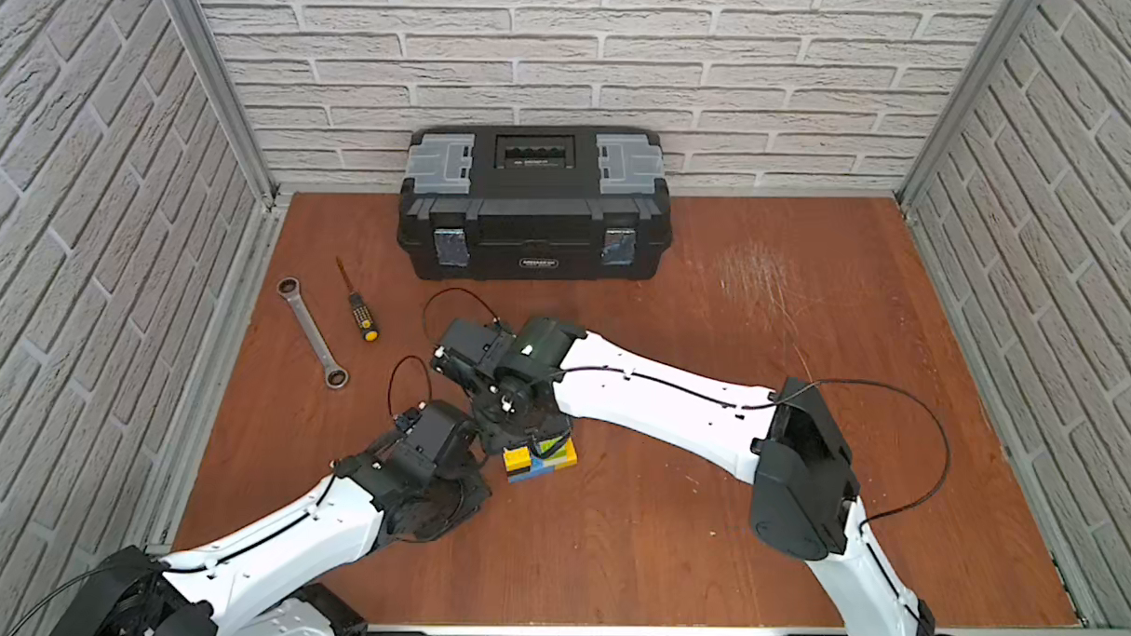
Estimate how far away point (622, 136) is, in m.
1.058
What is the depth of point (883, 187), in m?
1.253
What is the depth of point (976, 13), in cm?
99.2
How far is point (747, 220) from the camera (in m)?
1.197
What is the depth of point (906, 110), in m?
1.135
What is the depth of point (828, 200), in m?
1.220
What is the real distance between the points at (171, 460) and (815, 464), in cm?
87.3
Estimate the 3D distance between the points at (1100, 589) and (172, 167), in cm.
135.8
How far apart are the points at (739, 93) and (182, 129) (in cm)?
86.6
